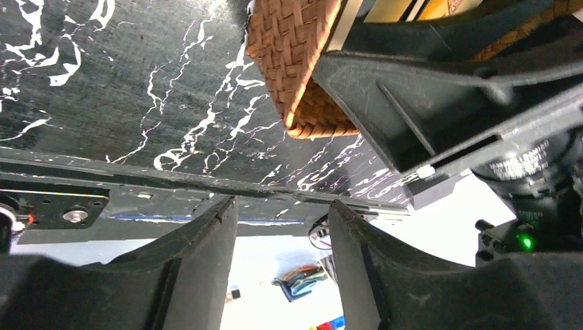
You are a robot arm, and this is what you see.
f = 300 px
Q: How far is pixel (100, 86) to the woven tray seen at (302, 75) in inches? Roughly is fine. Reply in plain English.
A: The direct distance between pixel (100, 86) and the woven tray seen at (302, 75) works out to 6in.
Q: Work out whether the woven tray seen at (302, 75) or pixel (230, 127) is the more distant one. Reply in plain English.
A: Given the woven tray seen at (302, 75) and pixel (230, 127), the farther one from the lens is pixel (230, 127).
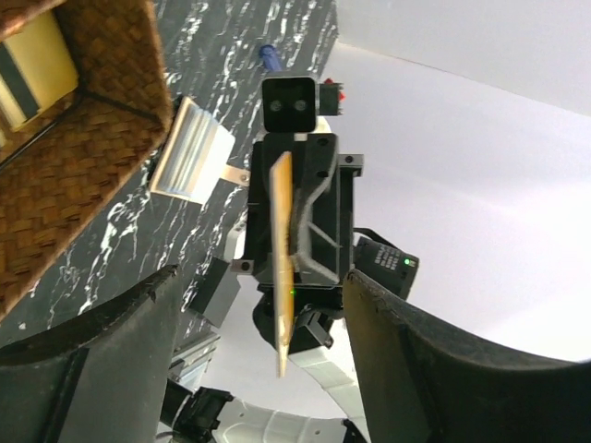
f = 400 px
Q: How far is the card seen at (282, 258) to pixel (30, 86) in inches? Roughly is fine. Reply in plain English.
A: The direct distance between the card seen at (282, 258) and pixel (30, 86) works out to 7in.
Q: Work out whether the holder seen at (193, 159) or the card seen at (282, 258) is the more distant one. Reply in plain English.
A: Given the holder seen at (193, 159) and the card seen at (282, 258), the farther one from the lens is the holder.
